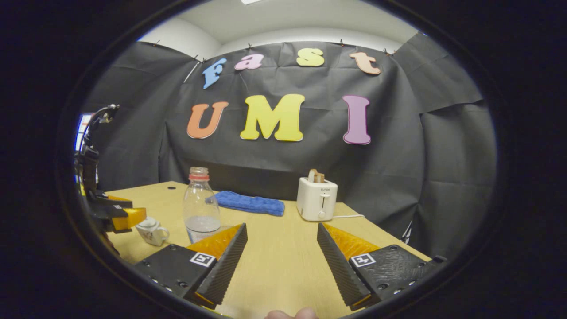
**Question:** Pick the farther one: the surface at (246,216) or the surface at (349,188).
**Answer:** surface at (349,188)

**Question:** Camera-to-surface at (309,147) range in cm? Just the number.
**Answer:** 72.2

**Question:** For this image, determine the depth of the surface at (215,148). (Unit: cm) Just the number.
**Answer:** 81.2

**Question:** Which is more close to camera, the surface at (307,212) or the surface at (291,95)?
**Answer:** surface at (307,212)

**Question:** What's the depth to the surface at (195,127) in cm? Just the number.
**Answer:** 87.4

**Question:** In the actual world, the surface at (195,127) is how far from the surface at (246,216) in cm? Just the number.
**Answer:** 82.7

